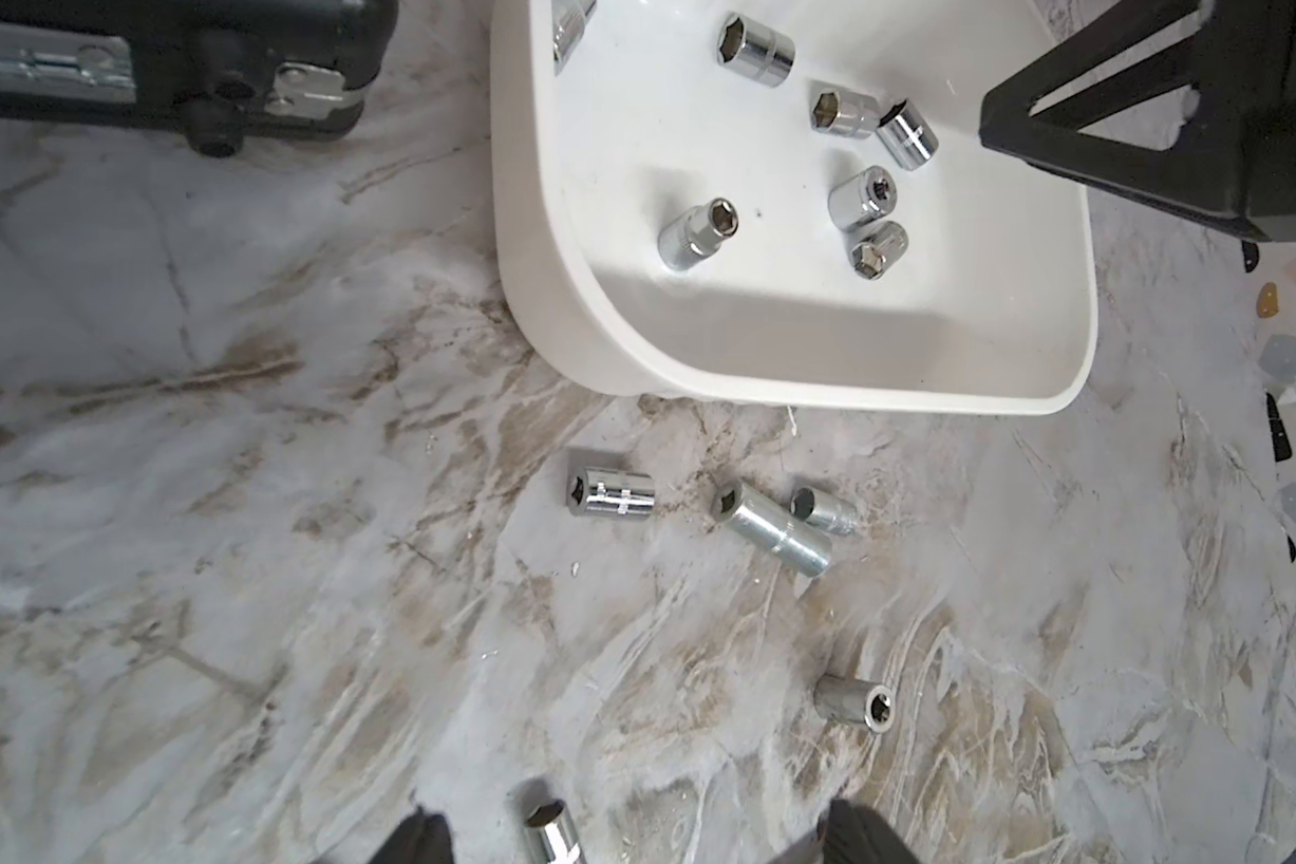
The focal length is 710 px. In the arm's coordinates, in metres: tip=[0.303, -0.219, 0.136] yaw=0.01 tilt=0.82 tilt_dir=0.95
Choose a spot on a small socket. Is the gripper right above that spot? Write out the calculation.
Small socket: pixel (700, 229)
Where the gripper would land: (405, 703)
Error right in the image ≈ 0.081 m
Error up in the image ≈ 0.139 m
Image right, in the arm's axes = (cos(yaw), sin(yaw)) = (cos(0.01), sin(0.01)) = (1.000, 0.010)
Image up, in the arm's axes = (-sin(yaw), cos(yaw)) = (-0.010, 1.000)
Move = error right × image right + error up × image up = 0.081 × (1.000, 0.010) + 0.139 × (-0.010, 1.000) = (0.080, 0.140) m
Goal = tip + move = (0.303, -0.219) + (0.080, 0.140) = (0.383, -0.079) m
Distance to move = √(0.080² + 0.140²) = 0.161 m
Lined up (within 0.02 m)? 0.161 ≥ 0.02, so no
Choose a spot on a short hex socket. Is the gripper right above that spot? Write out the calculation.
Short hex socket: pixel (856, 700)
Where the gripper would land: (405, 703)
Error right in the image ≈ 0.158 m
Error up in the image ≈ -0.011 m
Image right, in the arm's axes = (cos(yaw), sin(yaw)) = (cos(0.01), sin(0.01)) = (1.000, 0.010)
Image up, in the arm's axes = (-sin(yaw), cos(yaw)) = (-0.010, 1.000)
Move = error right × image right + error up × image up = 0.158 × (1.000, 0.010) + (-0.011) × (-0.010, 1.000) = (0.158, -0.009) m
Goal = tip + move = (0.303, -0.219) + (0.158, -0.009) = (0.461, -0.228) m
Distance to move = √(0.158² + (-0.009)²) = 0.158 m
Lined up (within 0.02 m)? 0.158 ≥ 0.02, so no
